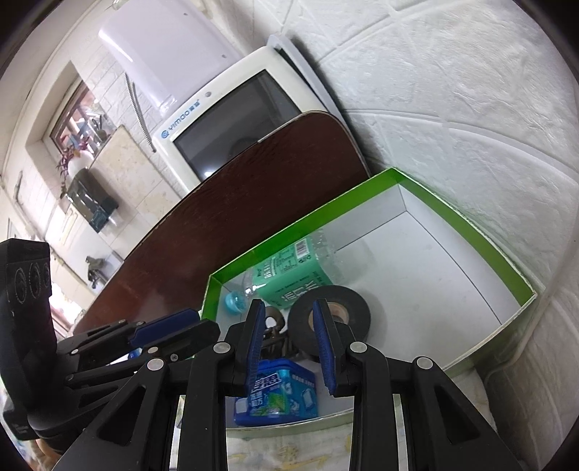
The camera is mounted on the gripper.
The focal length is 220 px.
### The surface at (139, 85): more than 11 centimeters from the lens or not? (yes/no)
yes

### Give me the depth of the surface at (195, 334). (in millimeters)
Depth: 125 millimeters.

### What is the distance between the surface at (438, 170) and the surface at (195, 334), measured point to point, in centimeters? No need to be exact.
21 centimeters or so.

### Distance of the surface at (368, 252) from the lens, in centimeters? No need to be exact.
Somewhere near 25 centimeters.

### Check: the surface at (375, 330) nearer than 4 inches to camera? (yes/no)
no

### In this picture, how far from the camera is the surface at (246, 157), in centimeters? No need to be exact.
I'd estimate 23 centimeters.

